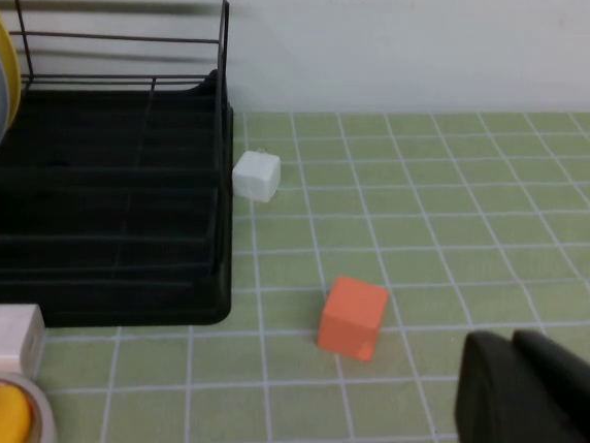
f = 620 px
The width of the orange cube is four centimetres.
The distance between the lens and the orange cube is forty centimetres.
